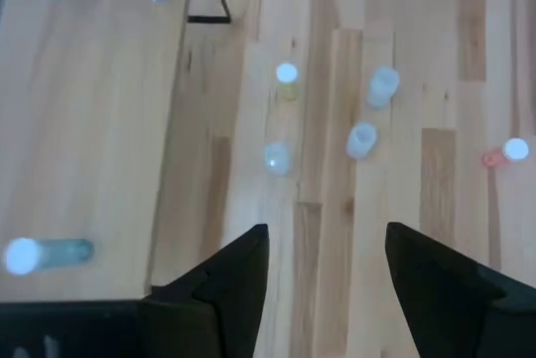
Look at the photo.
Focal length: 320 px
<question>Viewing this photo upside down, on which side of the white cap at pixel 516,147 does the small pale bottle at pixel 33,255 appear: left or right?</question>
<answer>right</answer>
<question>If the camera fired its flash, would the small pale bottle at pixel 33,255 catch more of that light than the white cap at pixel 516,147?</question>
<answer>yes</answer>
<question>If one arm comes in from the left edge of the photo and another from the right, which arm is farther from the small pale bottle at pixel 33,255, right or left?</question>
<answer>right</answer>
<question>Told to pick the object farther left in the photo, which should the robot choose: the pale bluish-white cap at pixel 287,73 or the white cap at pixel 516,147?</question>
<answer>the pale bluish-white cap</answer>
<question>If the pale bluish-white cap at pixel 287,73 and the small pale bottle at pixel 33,255 were towed in a line straight toward the camera, would the small pale bottle at pixel 33,255 be in front?</question>
<answer>yes</answer>
